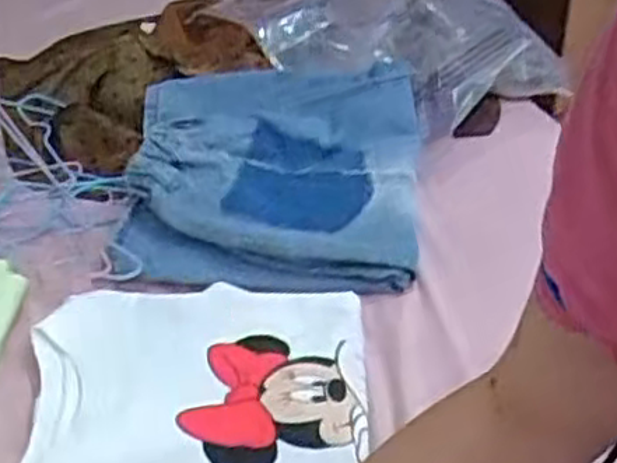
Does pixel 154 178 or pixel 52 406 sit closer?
pixel 52 406

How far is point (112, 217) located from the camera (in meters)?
0.873

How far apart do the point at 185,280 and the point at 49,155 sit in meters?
0.265

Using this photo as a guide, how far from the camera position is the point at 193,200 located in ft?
2.700

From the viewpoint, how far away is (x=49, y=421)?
0.683 meters

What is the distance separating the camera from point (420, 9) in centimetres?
100.2

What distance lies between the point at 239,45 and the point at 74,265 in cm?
30.0

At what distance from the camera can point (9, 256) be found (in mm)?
835

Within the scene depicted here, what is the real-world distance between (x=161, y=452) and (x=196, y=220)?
22.4cm

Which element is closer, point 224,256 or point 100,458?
point 100,458

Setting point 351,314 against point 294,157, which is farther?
point 294,157

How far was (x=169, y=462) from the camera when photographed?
2.164 ft

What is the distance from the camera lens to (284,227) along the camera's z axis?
31.92 inches

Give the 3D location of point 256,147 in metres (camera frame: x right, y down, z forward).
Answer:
(-0.049, -0.080, 0.867)

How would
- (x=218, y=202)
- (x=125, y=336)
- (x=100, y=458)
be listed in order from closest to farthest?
1. (x=100, y=458)
2. (x=125, y=336)
3. (x=218, y=202)

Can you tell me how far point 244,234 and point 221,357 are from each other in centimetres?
12.6

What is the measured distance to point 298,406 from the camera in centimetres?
68.3

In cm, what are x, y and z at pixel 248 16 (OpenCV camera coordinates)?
(-6.6, -23.7, 99.8)

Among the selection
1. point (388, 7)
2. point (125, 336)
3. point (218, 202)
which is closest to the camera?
point (125, 336)

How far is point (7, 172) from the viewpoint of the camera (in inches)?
36.90

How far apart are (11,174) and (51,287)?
0.543 ft

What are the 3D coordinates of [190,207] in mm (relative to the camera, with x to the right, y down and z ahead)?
(-105, -21, 818)

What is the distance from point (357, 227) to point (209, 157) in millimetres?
154
